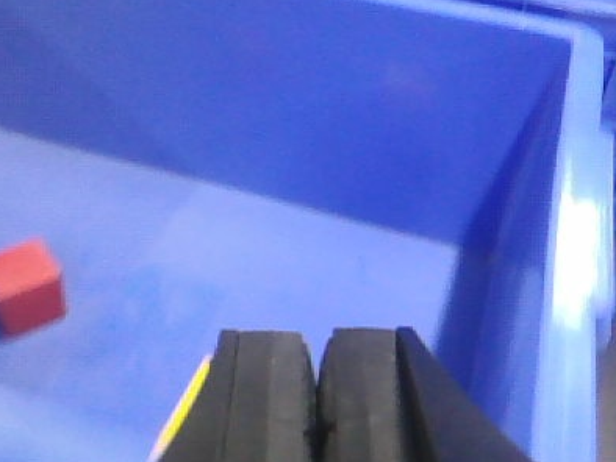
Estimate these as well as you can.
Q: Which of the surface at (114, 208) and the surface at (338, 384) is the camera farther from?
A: the surface at (114, 208)
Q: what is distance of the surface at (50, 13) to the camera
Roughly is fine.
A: 20 inches
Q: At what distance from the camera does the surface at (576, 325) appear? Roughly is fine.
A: 10 inches
